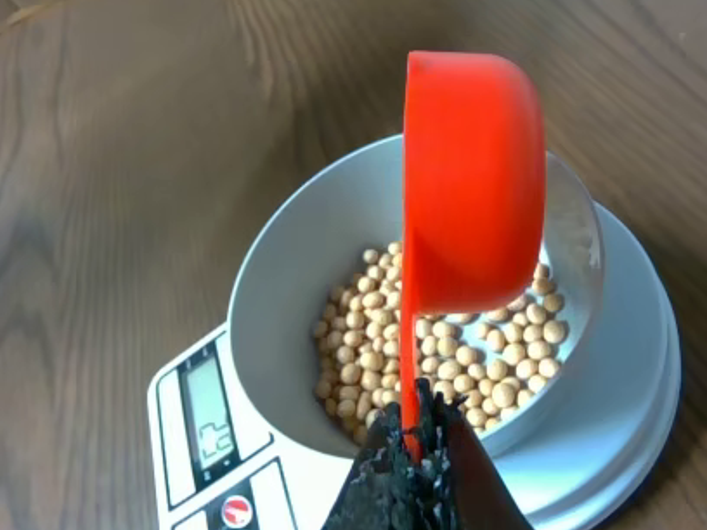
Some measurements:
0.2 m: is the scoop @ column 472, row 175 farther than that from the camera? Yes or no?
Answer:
no
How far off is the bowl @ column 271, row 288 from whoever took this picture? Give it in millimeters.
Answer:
205 mm
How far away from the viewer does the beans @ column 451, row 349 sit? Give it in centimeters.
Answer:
19.1 cm
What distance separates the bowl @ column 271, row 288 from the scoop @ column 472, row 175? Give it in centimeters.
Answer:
11.7 cm
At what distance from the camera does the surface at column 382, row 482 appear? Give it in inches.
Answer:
2.9 in
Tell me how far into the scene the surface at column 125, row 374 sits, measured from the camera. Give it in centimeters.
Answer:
32.0 cm
